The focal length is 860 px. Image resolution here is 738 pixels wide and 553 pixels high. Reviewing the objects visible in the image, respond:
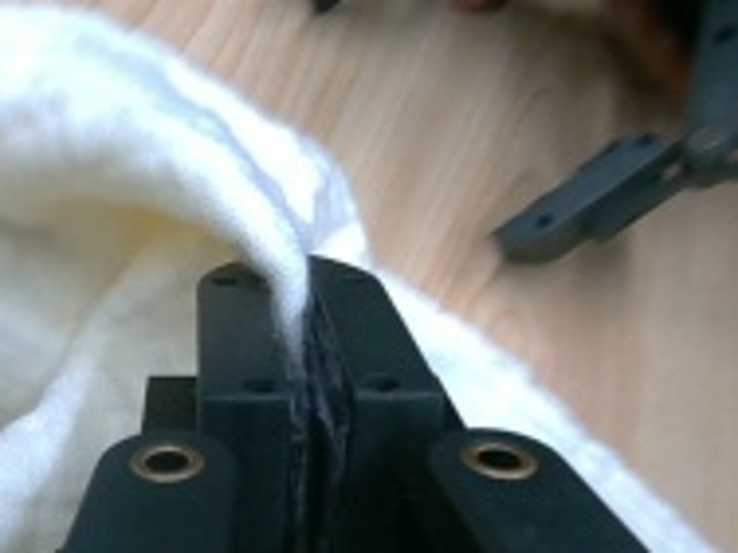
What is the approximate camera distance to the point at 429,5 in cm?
28.0

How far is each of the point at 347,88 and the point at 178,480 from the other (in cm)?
18.5

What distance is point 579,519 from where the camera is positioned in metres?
0.070

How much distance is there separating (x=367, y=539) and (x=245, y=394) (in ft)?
0.064

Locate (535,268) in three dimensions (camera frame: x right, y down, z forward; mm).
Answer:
(40, -1, 225)

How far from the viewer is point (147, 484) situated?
69 millimetres

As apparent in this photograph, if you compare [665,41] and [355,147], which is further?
[665,41]

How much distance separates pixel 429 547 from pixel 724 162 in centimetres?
14.6

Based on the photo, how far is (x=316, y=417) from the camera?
0.093 meters

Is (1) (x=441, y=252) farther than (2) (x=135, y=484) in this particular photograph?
Yes

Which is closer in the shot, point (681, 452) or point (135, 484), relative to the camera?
point (135, 484)

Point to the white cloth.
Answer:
(21, 249)

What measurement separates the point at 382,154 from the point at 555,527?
17.0 cm

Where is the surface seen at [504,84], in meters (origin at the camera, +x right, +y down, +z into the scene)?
(0.038, -0.056, 0.268)

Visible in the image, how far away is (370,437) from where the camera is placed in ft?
0.274

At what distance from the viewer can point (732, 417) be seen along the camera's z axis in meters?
0.220

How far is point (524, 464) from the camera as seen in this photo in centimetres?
7.8

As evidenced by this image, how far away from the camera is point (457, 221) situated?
0.741 feet
